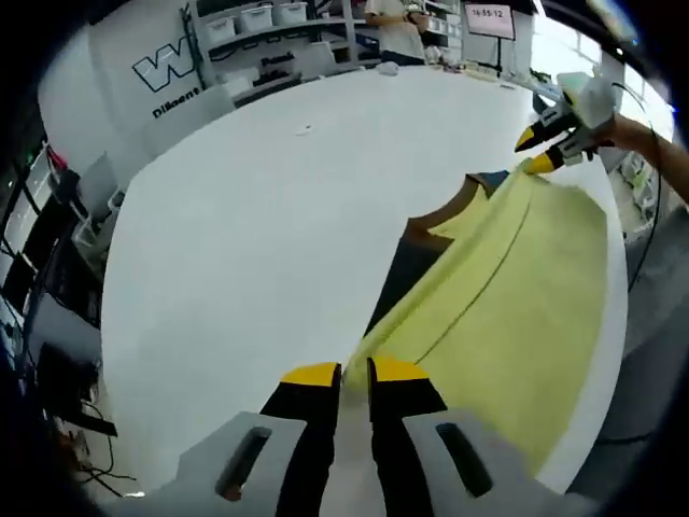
Distance of the white table at (268, 215) from the lens, in cm? Tell me briefly.
=> 23.6 cm.
which is nearer, the spot at (453, 100) or the spot at (545, 278)
Tell me briefly.
=> Closer: the spot at (545, 278)
Answer this for the image: the yellow garment at (518, 291) closer to the camera than the spot at (184, 239)? (yes/no)
=> Yes
How far away from the viewer does the spot at (279, 204) sit, in cm? Tell me briefly.
=> Roughly 24.6 cm.
